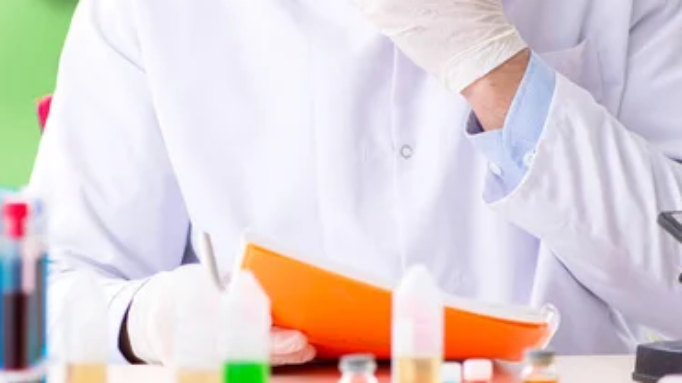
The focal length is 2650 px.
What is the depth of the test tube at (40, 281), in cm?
155.3
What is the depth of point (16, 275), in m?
1.54
